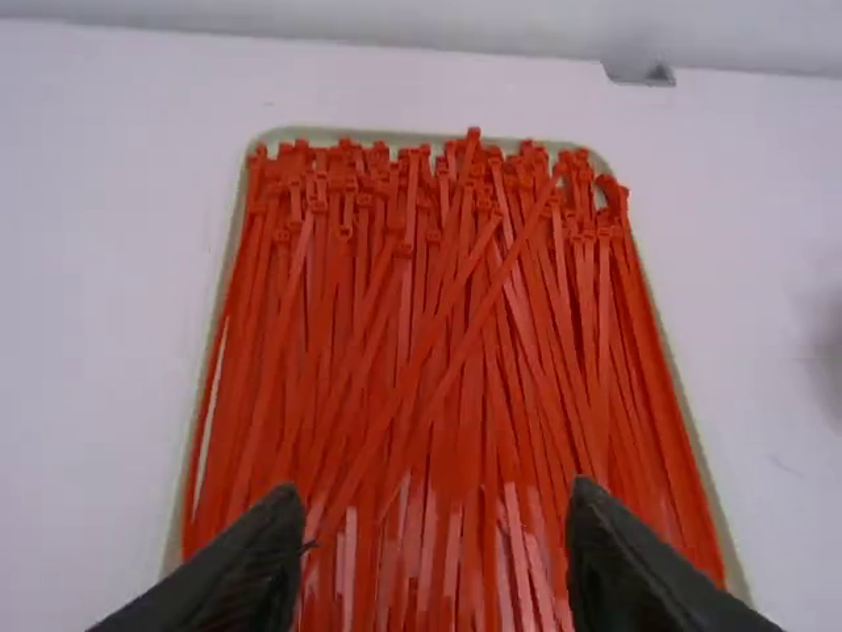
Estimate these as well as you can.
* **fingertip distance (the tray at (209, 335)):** 21.5 centimeters.
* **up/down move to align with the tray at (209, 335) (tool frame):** Down by 5.4 centimeters.
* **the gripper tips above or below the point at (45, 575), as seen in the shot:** Above.
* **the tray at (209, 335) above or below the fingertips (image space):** Above.
